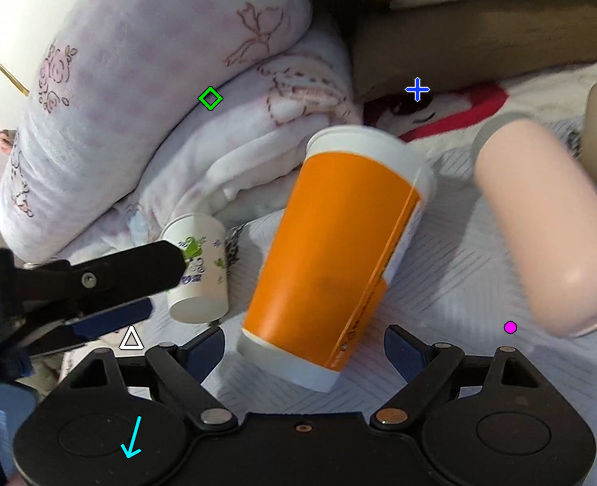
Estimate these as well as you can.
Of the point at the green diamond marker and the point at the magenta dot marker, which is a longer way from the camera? point at the green diamond marker
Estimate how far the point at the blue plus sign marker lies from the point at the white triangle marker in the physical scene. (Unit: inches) 19.8
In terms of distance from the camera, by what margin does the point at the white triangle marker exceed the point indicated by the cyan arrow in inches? 13.3
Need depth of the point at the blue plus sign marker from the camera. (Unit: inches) 11.4
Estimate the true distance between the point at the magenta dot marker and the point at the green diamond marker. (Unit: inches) 11.6
